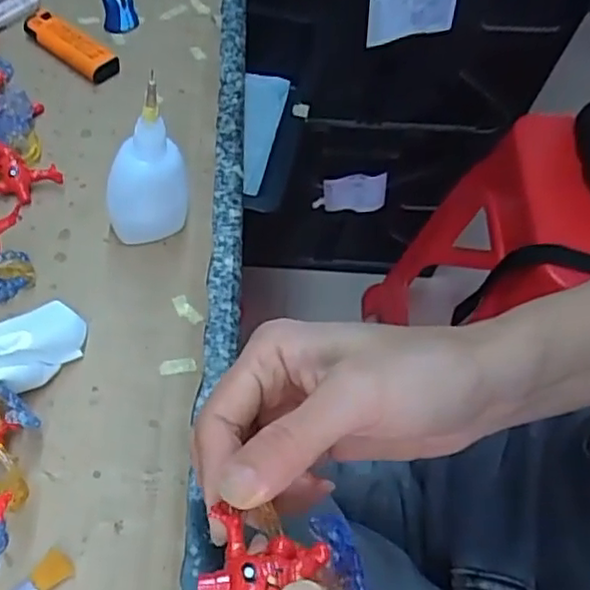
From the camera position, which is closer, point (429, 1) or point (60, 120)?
point (60, 120)

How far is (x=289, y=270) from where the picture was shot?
1.29 m

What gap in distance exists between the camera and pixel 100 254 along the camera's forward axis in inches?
14.10

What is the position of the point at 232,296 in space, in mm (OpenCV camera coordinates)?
(-36, 1, 364)

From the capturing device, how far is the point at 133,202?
1.097 ft

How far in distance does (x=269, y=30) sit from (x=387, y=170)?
372 mm

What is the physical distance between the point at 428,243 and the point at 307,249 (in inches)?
8.43

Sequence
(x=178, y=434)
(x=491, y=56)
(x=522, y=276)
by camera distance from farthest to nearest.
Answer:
(x=491, y=56) → (x=522, y=276) → (x=178, y=434)

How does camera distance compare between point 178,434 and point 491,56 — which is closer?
point 178,434

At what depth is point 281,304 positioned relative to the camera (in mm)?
1348

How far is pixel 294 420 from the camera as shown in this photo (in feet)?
0.72

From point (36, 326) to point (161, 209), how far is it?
9.2 centimetres

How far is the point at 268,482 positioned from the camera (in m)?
0.21

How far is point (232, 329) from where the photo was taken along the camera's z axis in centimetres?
35.2

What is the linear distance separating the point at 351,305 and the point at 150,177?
3.460 ft

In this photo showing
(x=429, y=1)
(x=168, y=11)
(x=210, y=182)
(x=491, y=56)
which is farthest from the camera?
(x=491, y=56)

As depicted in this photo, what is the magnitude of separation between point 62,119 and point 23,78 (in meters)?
0.05

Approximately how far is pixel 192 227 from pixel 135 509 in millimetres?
168

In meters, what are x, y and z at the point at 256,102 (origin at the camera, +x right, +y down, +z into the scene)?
(-0.054, -0.242, 0.844)

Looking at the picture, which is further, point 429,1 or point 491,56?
point 491,56

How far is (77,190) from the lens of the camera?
37.9 cm

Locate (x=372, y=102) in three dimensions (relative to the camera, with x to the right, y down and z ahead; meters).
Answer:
(0.101, -0.271, 0.981)

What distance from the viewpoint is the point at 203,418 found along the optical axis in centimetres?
23.7
